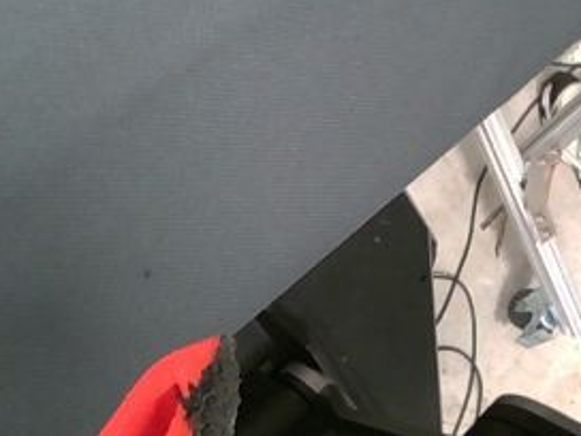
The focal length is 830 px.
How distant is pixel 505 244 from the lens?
147.9cm

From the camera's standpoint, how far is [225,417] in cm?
9.8

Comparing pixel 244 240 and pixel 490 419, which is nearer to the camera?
pixel 244 240

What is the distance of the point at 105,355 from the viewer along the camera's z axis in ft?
0.64

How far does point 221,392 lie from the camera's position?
0.10m

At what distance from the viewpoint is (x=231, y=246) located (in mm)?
207

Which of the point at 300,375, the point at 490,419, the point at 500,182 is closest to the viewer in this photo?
the point at 490,419

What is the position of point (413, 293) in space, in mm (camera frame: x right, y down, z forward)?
(148, 90, 993)

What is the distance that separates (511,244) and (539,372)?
10.74 inches

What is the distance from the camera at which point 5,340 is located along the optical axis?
18.3cm

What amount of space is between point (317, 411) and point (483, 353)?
2.385ft

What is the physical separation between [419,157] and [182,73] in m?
0.07

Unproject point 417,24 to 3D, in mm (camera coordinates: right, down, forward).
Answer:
(35, -53, 226)

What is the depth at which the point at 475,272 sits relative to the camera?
1452 millimetres

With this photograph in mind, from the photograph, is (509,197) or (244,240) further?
(509,197)

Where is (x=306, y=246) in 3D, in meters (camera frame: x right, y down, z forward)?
(0.005, 0.007, 0.218)

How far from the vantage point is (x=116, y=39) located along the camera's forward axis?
18.6 centimetres

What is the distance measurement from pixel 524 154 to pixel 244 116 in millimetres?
1247

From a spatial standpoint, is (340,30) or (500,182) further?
(500,182)

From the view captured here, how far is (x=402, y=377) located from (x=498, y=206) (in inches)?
21.86

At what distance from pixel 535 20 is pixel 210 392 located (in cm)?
19.3

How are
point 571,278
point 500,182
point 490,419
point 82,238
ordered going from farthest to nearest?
point 571,278, point 500,182, point 490,419, point 82,238

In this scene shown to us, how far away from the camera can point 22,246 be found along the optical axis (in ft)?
0.60
